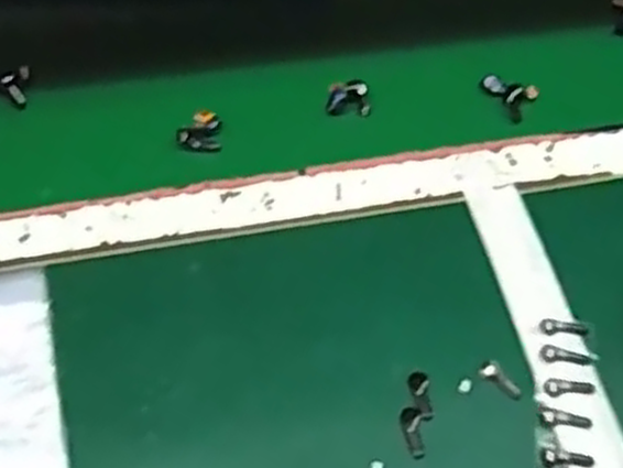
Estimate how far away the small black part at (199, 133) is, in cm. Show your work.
Edge pixels: (176, 130), (220, 130)
Actual size ≈ 3.0 cm
Size in the image = 220 − 176 = 44 px
Focal length ≈ 880 px
Distance = focal length × actual size / size in the image = 880 × 3.0 / 44 = 60.0 cm
